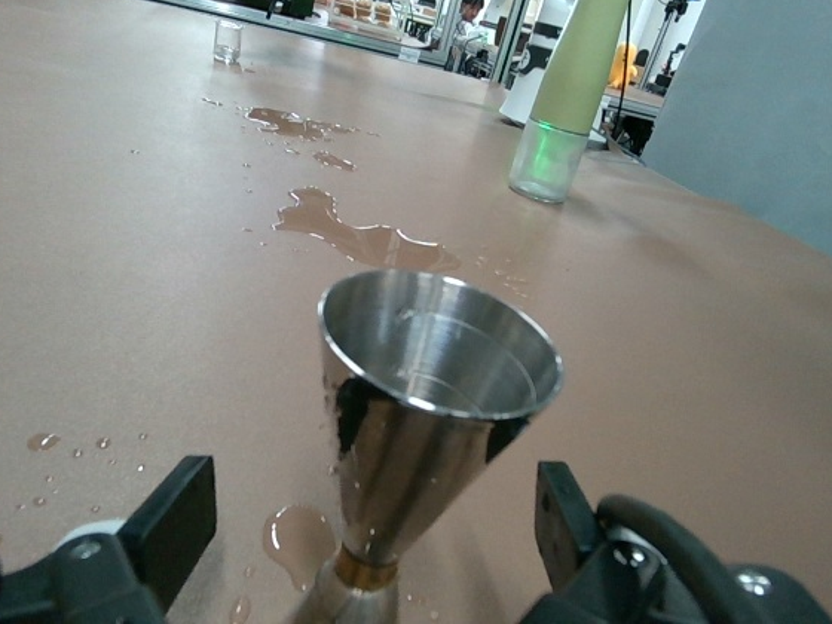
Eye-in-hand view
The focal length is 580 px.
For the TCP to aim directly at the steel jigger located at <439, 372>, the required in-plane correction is two centimetres right and four centimetres up.
